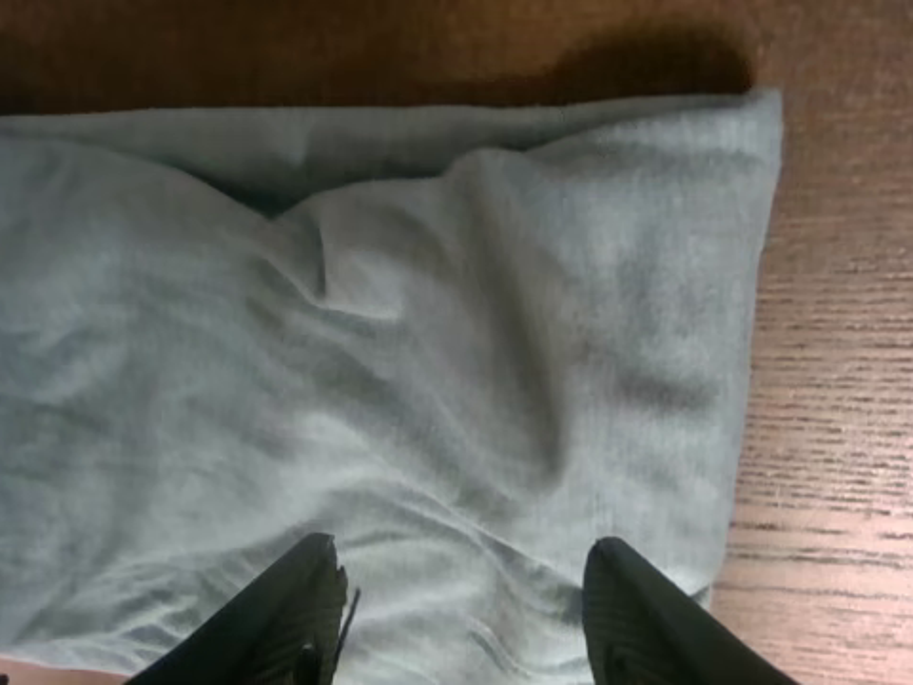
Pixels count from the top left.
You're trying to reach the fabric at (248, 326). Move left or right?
I'm going with left.
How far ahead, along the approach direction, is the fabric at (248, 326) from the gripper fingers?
2.0 in along the approach axis.
